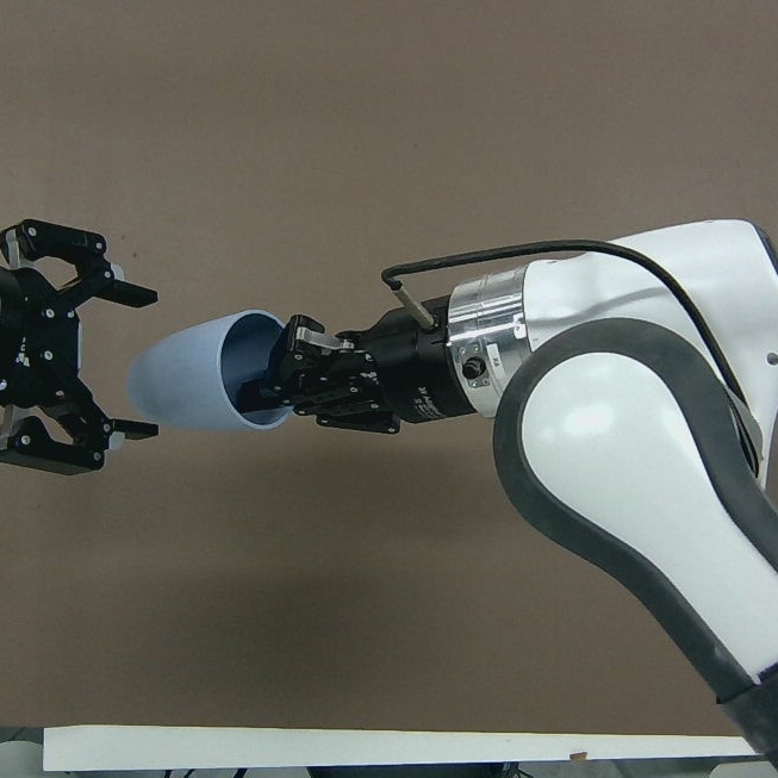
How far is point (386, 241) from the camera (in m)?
0.862
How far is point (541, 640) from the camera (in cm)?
82.7
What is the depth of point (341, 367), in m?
0.507
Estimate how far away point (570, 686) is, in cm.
81.8
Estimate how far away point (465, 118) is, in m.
0.875
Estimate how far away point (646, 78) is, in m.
0.883
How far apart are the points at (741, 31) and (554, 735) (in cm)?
77.0
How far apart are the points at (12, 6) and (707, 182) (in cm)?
77.5
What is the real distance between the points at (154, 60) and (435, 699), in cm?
73.5
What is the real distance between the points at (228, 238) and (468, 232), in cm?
25.7
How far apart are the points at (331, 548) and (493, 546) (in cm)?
16.7
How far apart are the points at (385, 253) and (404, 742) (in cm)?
50.0
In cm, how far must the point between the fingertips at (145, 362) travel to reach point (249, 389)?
7.2
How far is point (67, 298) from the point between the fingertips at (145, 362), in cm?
8.1
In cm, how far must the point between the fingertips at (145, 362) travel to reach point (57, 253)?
9.2
